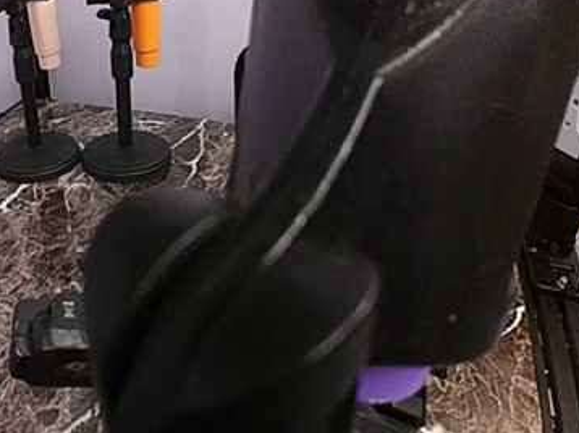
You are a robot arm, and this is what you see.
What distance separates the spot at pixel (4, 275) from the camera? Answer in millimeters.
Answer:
463 millimeters
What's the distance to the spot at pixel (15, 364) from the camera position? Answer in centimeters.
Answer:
16.5 centimeters
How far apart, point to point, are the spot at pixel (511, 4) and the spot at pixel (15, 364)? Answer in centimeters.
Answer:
17.7 centimeters
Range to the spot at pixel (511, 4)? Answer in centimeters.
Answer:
5.0 centimeters
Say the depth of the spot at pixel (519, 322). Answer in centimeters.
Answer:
49.0 centimeters
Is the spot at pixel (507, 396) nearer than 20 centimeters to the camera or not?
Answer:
no
